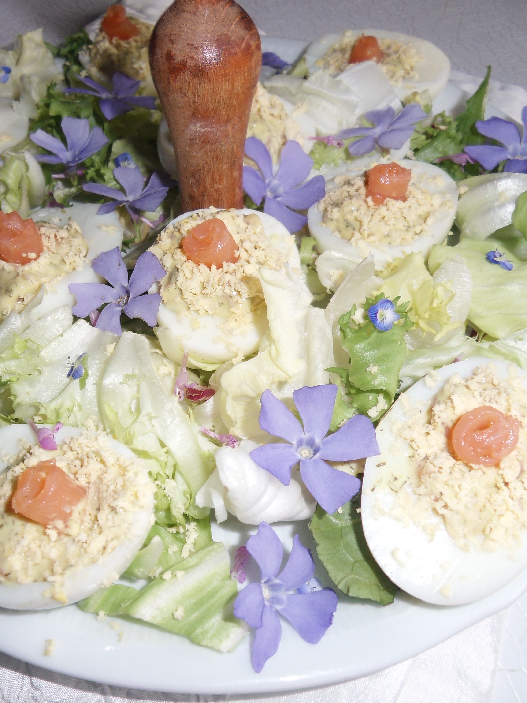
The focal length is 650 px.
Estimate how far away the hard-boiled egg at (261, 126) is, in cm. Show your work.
Endpoints: (160, 161), (298, 111)
Actual size ≈ 5.3 cm
Size in pixels = √((298 − 160)² + (161 − 111)²) = 147 px
Depth = focal length × actual size / size in pixels = 650 × 5.3 / 147 = 23.4 cm
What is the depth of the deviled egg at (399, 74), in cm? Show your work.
Endpoints: (314, 41), (447, 79)
Actual size ≈ 5.5 cm
Size in pixels = √((447 − 314)² + (79 − 41)²) = 138 px
Depth = focal length × actual size / size in pixels = 650 × 5.5 / 138 = 25.9 cm
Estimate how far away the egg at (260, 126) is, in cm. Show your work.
Endpoints: (159, 159), (297, 110)
Actual size ≈ 5.3 cm
Size in pixels = √((297 − 159)² + (159 − 110)²) = 146 px
Depth = focal length × actual size / size in pixels = 650 × 5.3 / 146 = 23.6 cm
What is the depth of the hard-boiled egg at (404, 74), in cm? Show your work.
Endpoints: (310, 44), (446, 83)
Actual size ≈ 5.6 cm
Size in pixels = √((446 − 310)² + (83 − 44)²) = 141 px
Depth = focal length × actual size / size in pixels = 650 × 5.6 / 141 = 25.8 cm
